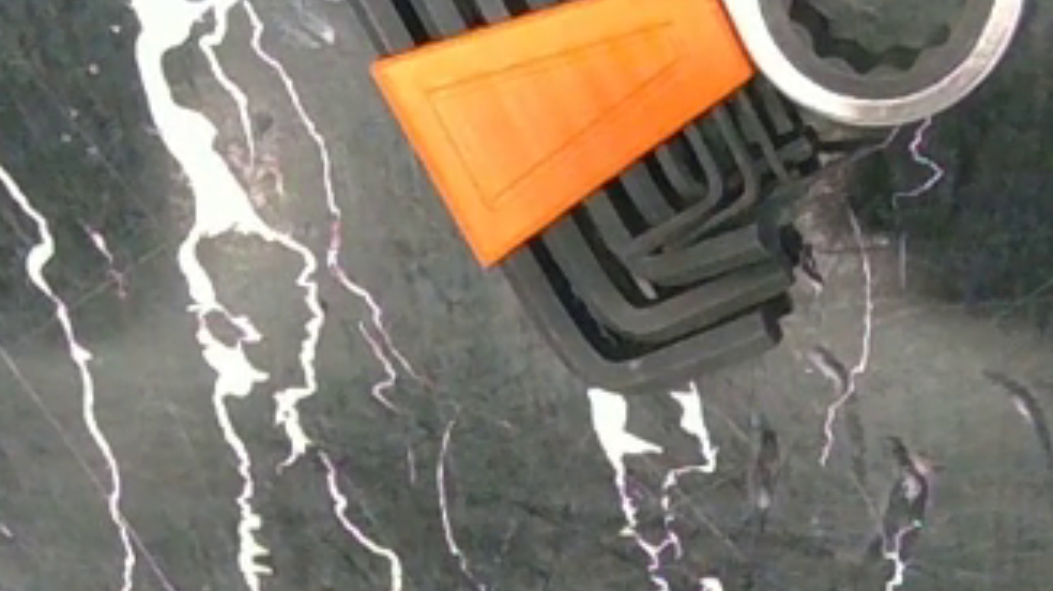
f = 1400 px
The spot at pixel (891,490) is 0 mm above the table.
